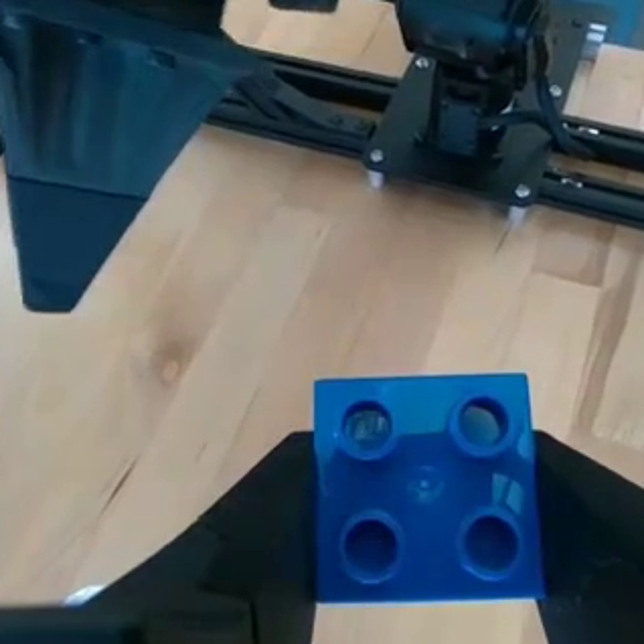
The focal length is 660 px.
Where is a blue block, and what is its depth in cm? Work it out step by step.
Pixel: (424, 440)
Endpoints: (423, 376), (429, 599)
Span in pixels = sqrt((429 - 423)**2 + (599 - 376)**2) = 223 px
Real span ~ 3.1 cm
Depth = focal length * real span / span in pixels = 660 * 3.1 / 223 = 9.2 cm
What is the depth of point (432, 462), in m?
0.10
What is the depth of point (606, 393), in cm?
40.2
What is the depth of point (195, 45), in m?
0.14
